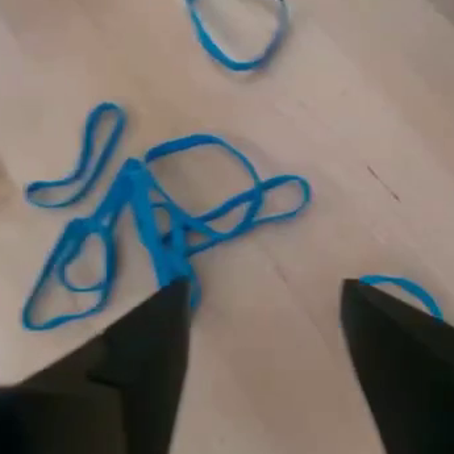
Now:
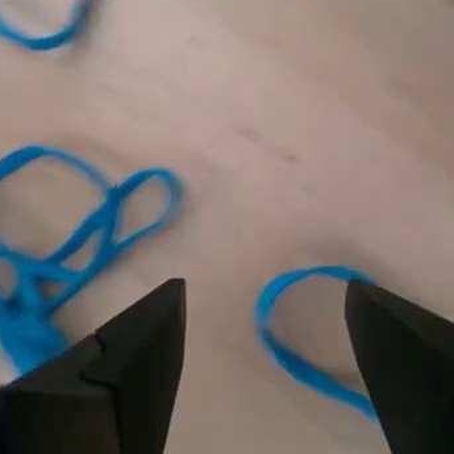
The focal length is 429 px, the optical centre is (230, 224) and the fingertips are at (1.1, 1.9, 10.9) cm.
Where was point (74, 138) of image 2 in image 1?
[240, 139]
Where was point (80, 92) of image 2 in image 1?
[253, 108]
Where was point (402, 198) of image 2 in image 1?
out of view
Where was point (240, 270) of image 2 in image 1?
[338, 264]
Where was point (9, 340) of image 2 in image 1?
[158, 263]
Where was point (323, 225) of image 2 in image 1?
[408, 249]
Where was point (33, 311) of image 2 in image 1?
[178, 249]
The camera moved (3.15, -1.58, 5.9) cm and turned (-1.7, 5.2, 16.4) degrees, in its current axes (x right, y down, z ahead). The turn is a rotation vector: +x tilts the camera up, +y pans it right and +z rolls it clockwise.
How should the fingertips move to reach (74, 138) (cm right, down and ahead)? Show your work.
Match in image 1: (240, 139)
Lens distortion: small
Without the rotation = (240, 139) rotated by (1.7, -5.2, -16.4) degrees = (175, 132)
Shift in x = 175 - 74 = 101 px
Pixels from centre = 175 - 230 = -55 px
Depth = (focal length * move right - pixels from centre * move ahead) / shift = (429 * 3.15 - (-55) * 5.9) / 101 = (1351.35 - (-324.5)) / 101 = 1675.85 / 101 = 16.6 cm
Right of the camera = (x - centre x) * depth / focal length = (74 - 230) * 16.6 / 429 = -6.0 cm
Down from the camera = (y - centre y) * depth / focal length = (138 - 224) * 16.6 / 429 = -3.3 cm
Offset = (right, down, depth) - fingertips = (-6.0, -3.3, 16.6) - (1.1, 1.9, 10.9) = (-7.1, -5.2, 5.7) cm
If I closed now, would that point be between the fingertips? no
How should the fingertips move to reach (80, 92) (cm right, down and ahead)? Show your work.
Match in image 1: (253, 108)
Lens distortion: small
Without the rotation = (253, 108) rotated by (1.7, -5.2, -16.4) degrees = (179, 98)
Shift in x = 179 - 80 = 99 px
Pixels from centre = 179 - 230 = -51 px
Depth = (focal length * move right - pixels from centre * move ahead) / shift = (429 * 3.15 - (-51) * 5.9) / 99 = (1351.35 - (-300.9)) / 99 = 1652.25 / 99 = 16.7 cm
Right of the camera = (x - centre x) * depth / focal length = (80 - 230) * 16.7 / 429 = -5.8 cm
Down from the camera = (y - centre y) * depth / focal length = (92 - 224) * 16.7 / 429 = -5.1 cm
Offset = (right, down, depth) - fingertips = (-5.8, -5.1, 16.7) - (1.1, 1.9, 10.9) = (-6.9, -7.0, 5.8) cm
If I closed now, would that point be between the fingertips? no
